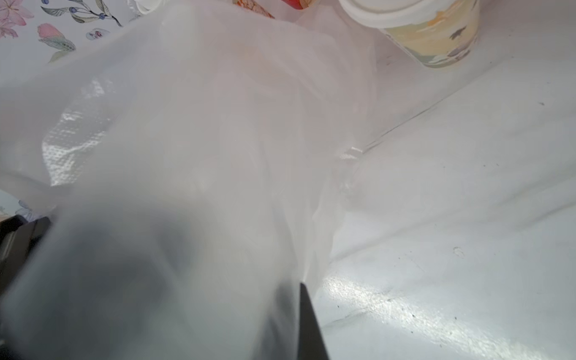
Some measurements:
I'd like the distance from the camera to the surface at column 514, row 315. A rough figure will do. Looks like 26 cm.
Is the surface at column 563, row 50 out past 10 cm from the camera? Yes.
closest to cam between the surface at column 512, row 282 and the surface at column 86, row 8? The surface at column 512, row 282 is nearer.
